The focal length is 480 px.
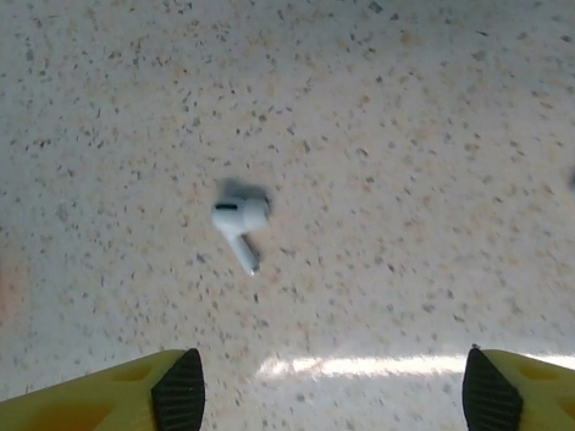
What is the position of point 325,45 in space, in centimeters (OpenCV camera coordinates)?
(1.4, -6.3, 17.3)

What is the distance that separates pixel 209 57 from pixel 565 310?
0.165 m

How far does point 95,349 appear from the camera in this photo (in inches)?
9.56

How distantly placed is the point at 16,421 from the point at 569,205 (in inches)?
6.48

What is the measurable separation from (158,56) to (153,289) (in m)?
0.102

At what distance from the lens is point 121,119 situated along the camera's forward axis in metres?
0.209

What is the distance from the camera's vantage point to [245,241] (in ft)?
0.663

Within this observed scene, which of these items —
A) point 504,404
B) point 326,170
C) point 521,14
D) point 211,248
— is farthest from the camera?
point 211,248

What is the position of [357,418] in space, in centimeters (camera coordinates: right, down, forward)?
(3.0, 8.6, 20.4)

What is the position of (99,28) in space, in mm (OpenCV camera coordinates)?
(-78, -78, 203)

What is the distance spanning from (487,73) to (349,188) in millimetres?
64

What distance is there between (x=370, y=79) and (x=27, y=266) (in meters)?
0.190

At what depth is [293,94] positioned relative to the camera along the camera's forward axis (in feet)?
0.596

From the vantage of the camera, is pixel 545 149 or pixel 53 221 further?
pixel 53 221

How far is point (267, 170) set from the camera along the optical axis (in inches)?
7.56

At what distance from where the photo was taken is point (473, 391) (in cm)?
8.7

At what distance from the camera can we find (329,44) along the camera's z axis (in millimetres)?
173

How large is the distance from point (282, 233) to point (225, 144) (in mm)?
43

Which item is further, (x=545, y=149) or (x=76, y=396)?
(x=545, y=149)

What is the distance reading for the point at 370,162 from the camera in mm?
178

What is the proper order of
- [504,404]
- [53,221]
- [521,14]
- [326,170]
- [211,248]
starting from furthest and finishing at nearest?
1. [53,221]
2. [211,248]
3. [326,170]
4. [521,14]
5. [504,404]

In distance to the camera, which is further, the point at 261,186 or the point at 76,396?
the point at 261,186

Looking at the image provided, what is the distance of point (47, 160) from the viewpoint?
0.745ft
